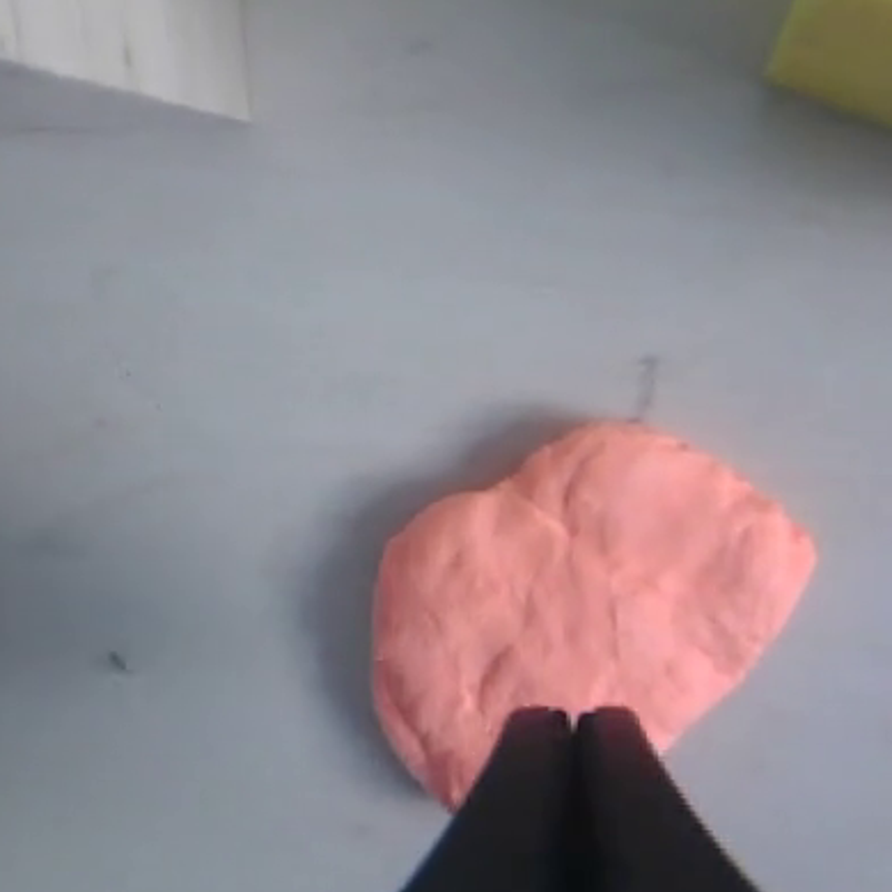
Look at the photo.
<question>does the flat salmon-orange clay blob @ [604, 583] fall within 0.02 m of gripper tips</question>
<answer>no</answer>
